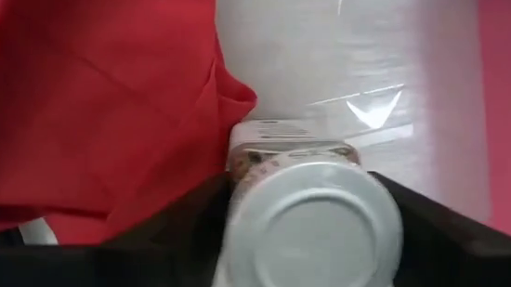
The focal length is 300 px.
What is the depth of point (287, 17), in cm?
16.8
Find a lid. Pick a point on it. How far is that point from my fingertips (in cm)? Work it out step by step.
Where the fingertips would meet: pixel (300, 187), depth ≈ 11.0 cm
Lid: pixel (314, 234), depth ≈ 7.1 cm
Forward = object depth - fingertip depth = 7.1 - 11.0 = -3.9 cm
Right of the fingertips ≈ 0.0 cm
Down from the fingertips ≈ 0.5 cm
Straight-line distance = √(forward² + right² + down²) = √((-3.9)² + 0.0² + 0.5²) = 3.9 cm
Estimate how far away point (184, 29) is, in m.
0.133
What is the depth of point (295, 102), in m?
0.176
